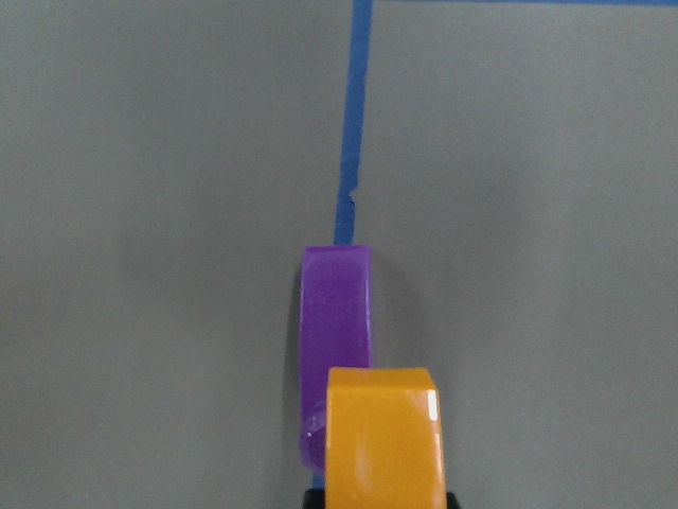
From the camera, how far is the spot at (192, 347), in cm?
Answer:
around 25.2 cm
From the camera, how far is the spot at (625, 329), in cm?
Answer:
around 22.9 cm
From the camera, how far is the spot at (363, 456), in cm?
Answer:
around 12.7 cm
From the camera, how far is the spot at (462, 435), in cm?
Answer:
around 23.6 cm
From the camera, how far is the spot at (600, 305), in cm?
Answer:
around 23.1 cm
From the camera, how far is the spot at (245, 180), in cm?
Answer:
around 25.1 cm
